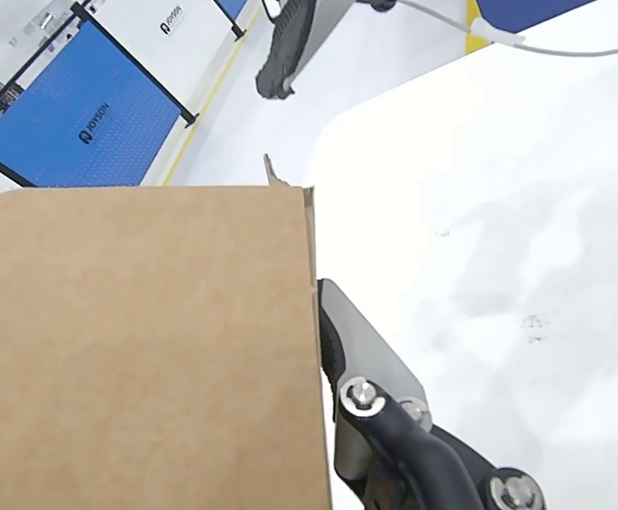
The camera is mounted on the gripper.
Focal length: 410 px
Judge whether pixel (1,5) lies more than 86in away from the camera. Yep.
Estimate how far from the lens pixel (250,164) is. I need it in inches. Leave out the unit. 97.7
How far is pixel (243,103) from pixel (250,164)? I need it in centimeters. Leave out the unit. 91.3
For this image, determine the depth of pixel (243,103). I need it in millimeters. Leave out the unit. 3159
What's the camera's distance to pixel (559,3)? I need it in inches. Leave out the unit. 47.5
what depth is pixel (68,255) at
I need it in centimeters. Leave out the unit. 8.6
